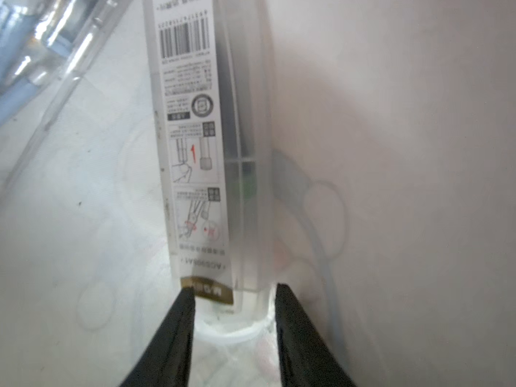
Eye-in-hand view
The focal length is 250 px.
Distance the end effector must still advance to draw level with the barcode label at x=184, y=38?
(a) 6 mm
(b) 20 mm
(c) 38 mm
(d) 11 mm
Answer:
(c)
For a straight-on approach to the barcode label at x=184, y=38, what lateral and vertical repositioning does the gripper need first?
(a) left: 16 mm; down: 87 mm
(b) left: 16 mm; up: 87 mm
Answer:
(b)
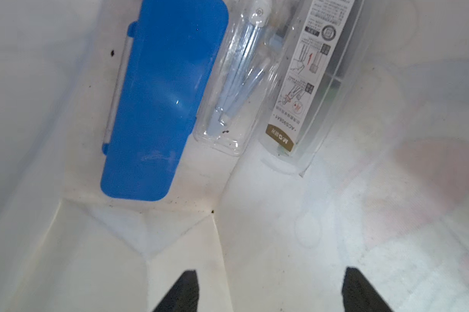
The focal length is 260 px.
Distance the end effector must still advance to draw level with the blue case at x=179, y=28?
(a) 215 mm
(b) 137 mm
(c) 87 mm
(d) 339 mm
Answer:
(b)
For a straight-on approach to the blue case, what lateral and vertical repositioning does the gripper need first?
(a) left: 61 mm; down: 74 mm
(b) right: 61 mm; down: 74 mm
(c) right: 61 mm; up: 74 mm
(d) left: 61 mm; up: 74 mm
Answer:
(d)
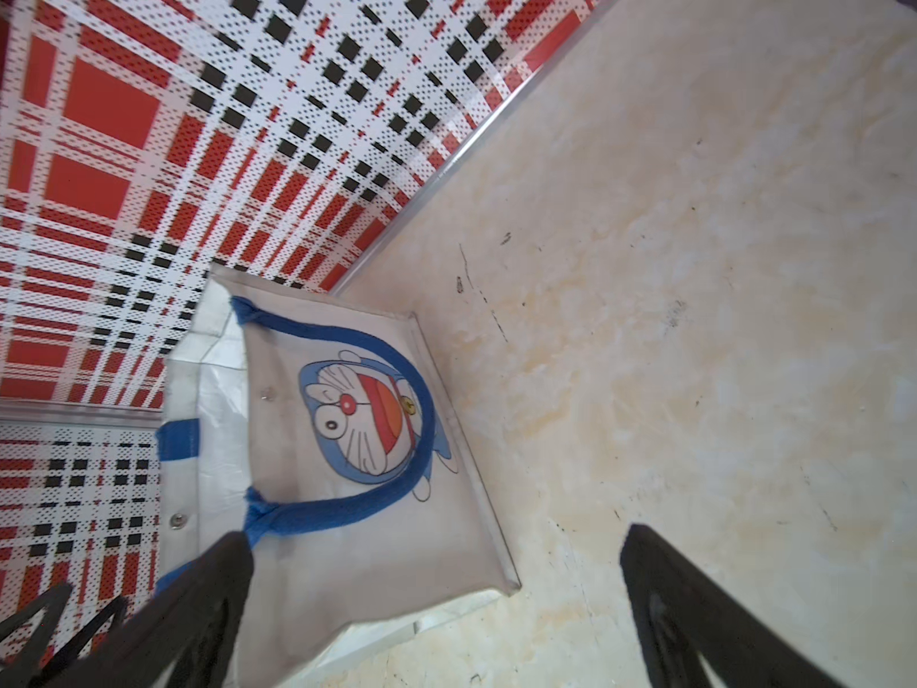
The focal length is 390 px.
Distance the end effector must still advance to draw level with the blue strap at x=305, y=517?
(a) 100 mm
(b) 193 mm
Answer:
(a)
